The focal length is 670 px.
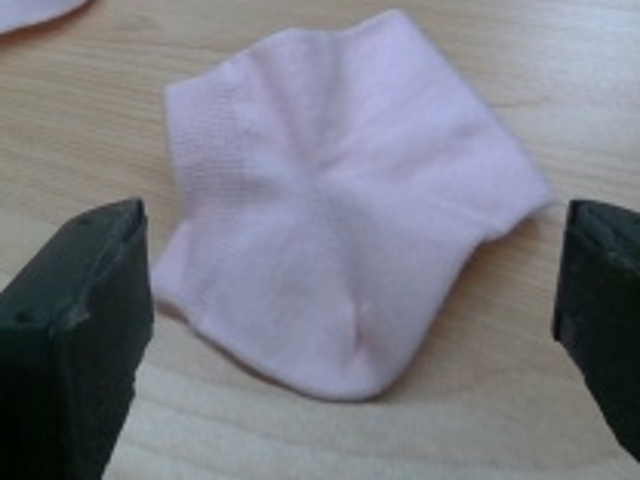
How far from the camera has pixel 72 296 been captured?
69 mm

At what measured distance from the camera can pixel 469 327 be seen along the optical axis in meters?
0.172

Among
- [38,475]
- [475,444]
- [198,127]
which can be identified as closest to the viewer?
[38,475]

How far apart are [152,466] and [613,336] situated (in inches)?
4.29

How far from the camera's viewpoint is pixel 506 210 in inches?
6.78

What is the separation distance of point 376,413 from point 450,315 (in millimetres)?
33

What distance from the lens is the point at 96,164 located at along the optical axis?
20.8cm

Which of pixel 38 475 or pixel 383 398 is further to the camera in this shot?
pixel 383 398

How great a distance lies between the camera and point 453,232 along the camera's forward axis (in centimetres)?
16.2

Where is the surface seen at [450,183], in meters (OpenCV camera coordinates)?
(0.034, -0.015, 0.174)

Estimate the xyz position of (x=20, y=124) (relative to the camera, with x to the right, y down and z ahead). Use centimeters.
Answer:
(-10.1, -3.9, 22.0)

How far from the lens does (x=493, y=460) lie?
0.502 feet

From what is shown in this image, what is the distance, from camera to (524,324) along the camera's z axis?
0.172 m

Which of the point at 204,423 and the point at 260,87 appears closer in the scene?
the point at 204,423

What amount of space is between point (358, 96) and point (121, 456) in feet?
0.368

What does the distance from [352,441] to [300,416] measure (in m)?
0.013

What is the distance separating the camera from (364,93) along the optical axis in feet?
0.622

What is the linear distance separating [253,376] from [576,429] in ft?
0.250

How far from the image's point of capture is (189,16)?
250 mm

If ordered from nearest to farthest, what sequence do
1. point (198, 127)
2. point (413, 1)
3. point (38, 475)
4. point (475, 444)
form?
point (38, 475) → point (475, 444) → point (198, 127) → point (413, 1)

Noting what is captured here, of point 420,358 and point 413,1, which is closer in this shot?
point 420,358

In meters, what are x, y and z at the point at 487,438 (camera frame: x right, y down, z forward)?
(0.038, 0.045, 0.156)

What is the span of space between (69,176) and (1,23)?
7.7 cm
